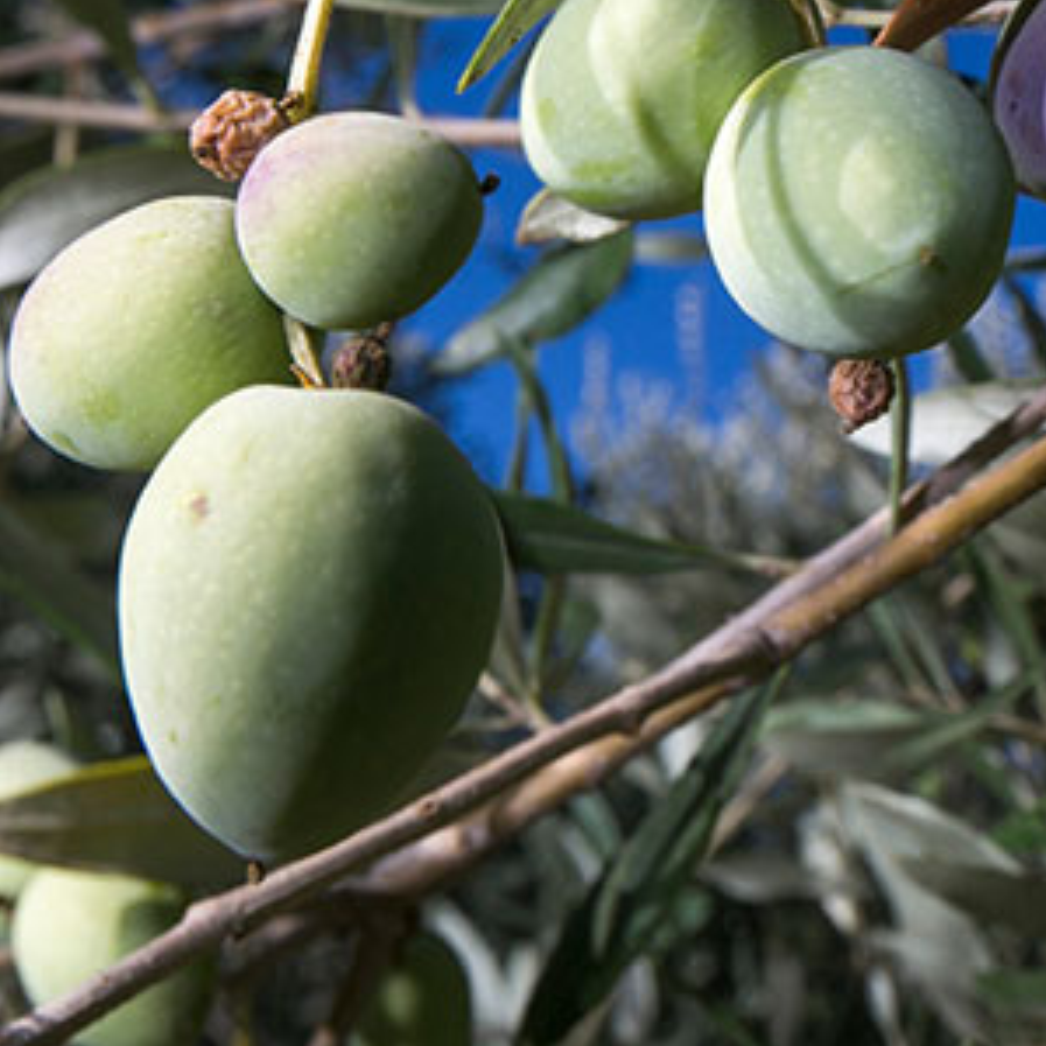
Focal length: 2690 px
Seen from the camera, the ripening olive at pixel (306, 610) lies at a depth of 136 mm.
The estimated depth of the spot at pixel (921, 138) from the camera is 145 mm.
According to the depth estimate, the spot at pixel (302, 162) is 147 mm from the camera.
